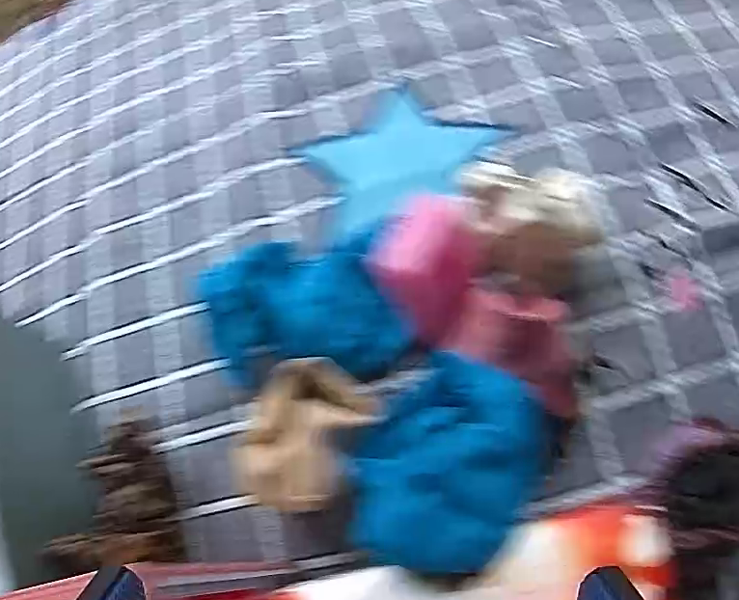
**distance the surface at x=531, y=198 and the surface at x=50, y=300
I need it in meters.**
About 0.313m.

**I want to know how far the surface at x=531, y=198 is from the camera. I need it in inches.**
9.8in from the camera.

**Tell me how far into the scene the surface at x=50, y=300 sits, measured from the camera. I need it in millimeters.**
Around 368mm.

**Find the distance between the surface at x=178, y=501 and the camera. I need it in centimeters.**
It's 29.1cm away.

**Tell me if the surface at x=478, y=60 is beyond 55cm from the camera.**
No.

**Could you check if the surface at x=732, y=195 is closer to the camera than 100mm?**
No.

